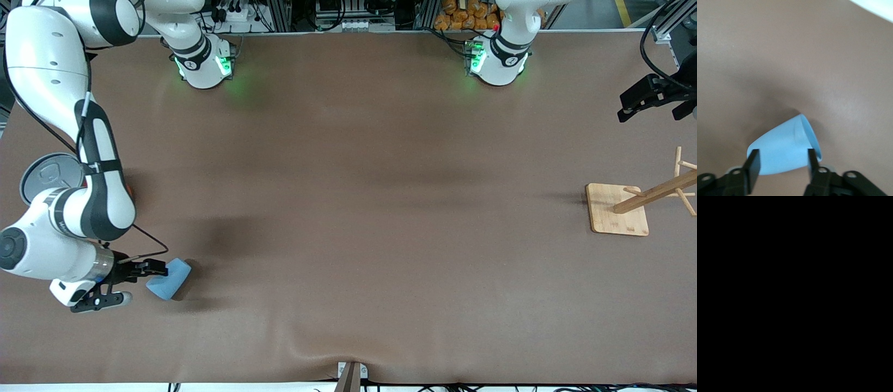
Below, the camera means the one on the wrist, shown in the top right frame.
(1) I need the actual distance from the cup at (784, 151) to the spot at pixel (813, 179), not the on-screen one. (in inches) Return JSON.
Solution: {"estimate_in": 4.6}
(2) Do you think the spot at pixel (847, 112) or the cup at (784, 151) is closer to the camera? Return JSON.
Solution: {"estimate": "cup at (784, 151)"}
(3) Given the spot at pixel (717, 152) and the spot at pixel (813, 179), return the one closer to the camera. Return JSON.
Solution: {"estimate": "spot at pixel (813, 179)"}
